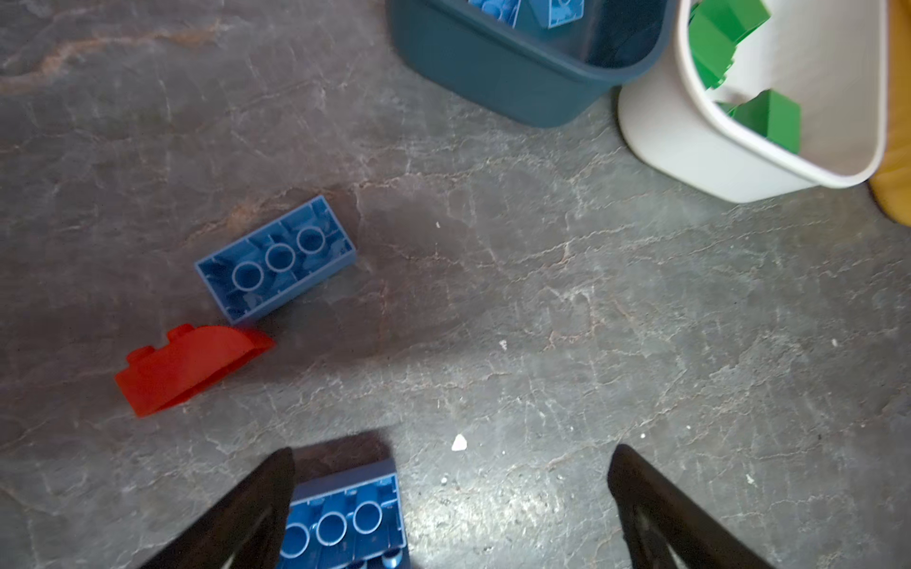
Query: Side offset from my fingertips to the blue lego at (295, 252)? Answer in cm.
Result: left 7.5 cm
Query: how much to move the arm left or right and up or down so it lines up with the white container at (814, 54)
Answer in cm.
Result: right 28.9 cm, up 12.5 cm
Query: How far away along the pointing direction is the blue lego at (295, 252) from the gripper fingertips? Answer in cm.
Result: 8.6 cm
Query: From the tips of the fingers, how far forward along the approach axis is the white container? Answer in cm.
Result: 23.6 cm
